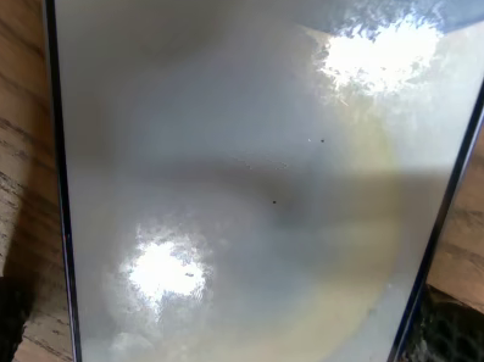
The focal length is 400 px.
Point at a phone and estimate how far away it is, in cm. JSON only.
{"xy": [274, 67], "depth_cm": 7.4}
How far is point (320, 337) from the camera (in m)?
0.099
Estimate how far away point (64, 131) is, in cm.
8.0
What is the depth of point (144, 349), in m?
0.102
